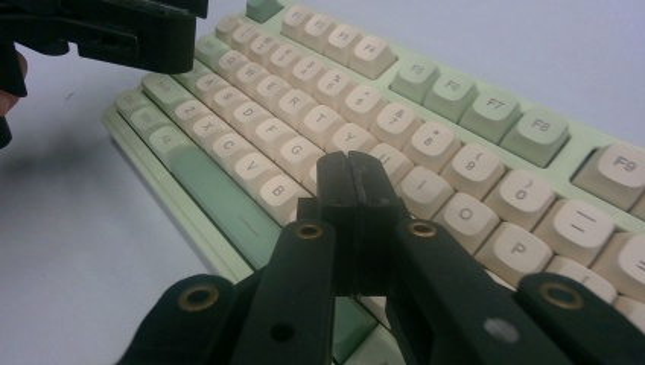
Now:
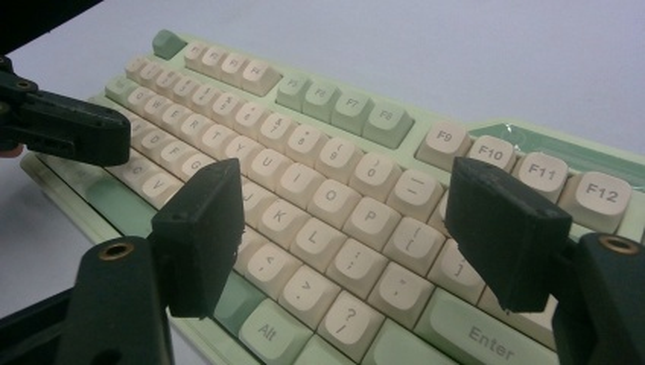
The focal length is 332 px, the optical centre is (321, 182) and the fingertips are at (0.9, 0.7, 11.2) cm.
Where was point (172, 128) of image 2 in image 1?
[268, 102]
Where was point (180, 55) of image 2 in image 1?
[277, 19]
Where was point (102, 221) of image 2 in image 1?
[185, 194]
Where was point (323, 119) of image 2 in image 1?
[449, 117]
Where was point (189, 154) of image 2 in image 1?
[288, 136]
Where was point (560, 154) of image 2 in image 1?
out of view
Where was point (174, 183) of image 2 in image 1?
[269, 166]
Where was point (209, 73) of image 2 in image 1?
[309, 44]
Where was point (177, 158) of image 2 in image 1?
[274, 139]
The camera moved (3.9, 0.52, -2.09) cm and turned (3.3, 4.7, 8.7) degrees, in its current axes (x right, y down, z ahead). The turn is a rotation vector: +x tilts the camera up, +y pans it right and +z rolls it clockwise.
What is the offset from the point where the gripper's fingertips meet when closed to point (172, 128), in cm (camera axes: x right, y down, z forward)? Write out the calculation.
Same point in image 1: (268, 102)
Lens distortion: small
Corrected for the turn = (268, 102) rotated by (-3.3, -4.7, -8.7) degrees = (230, 132)
Disparity in x = 230 - 172 = 58 px
Pixels from centre = 230 - 321 = -91 px
Depth = (focal length * move right - pixels from centre * move ahead) / disparity = (332 * 3.9 - (-91) * (-2.09)) / 58 = (1294.8 - 190.19) / 58 = 1104.61 / 58 = 19.0 cm
Right of the camera = (x - centre x) * depth / focal length = (172 - 321) * 19.0 / 332 = -8.5 cm
Down from the camera = (y - centre y) * depth / focal length = (128 - 182) * 19.0 / 332 = -3.1 cm
From the fingertips = (right, down, depth) - fingertips = (-8.5, -3.1, 19.0) - (0.9, 0.7, 11.2) = (-9.4, -3.8, 7.8) cm
Between the fingers? no
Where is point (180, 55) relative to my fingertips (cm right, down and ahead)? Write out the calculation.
Same point in image 1: (277, 19)
Lens distortion: small
Corrected for the turn = (277, 19) rotated by (-3.3, -4.7, -8.7) degrees = (228, 50)
Disparity in x = 228 - 180 = 48 px
Pixels from centre = 228 - 321 = -93 px
Depth = (focal length * move right - pixels from centre * move ahead) / disparity = (332 * 3.9 - (-93) * (-2.09)) / 48 = (1294.8 - 194.37) / 48 = 1100.43 / 48 = 22.9 cm
Right of the camera: about -9.9 cm
Down from the camera: about -8.8 cm
From the fingertips = (right, down, depth) - fingertips = (-9.9, -8.8, 22.9) - (0.9, 0.7, 11.2) = (-10.8, -9.5, 11.7) cm
Between the fingers? no
